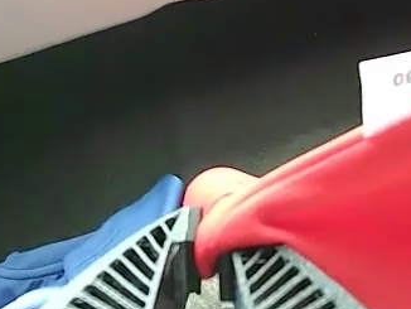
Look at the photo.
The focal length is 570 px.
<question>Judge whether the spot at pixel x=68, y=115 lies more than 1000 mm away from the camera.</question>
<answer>no</answer>
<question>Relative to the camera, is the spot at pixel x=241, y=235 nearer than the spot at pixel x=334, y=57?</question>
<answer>yes</answer>
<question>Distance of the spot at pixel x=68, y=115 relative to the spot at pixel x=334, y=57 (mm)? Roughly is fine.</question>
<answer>266 mm</answer>
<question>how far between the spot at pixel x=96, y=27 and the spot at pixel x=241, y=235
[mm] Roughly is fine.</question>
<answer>438 mm</answer>
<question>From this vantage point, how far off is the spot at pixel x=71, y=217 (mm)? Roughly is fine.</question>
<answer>514 mm</answer>
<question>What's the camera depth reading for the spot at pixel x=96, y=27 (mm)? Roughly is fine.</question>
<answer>526 mm</answer>
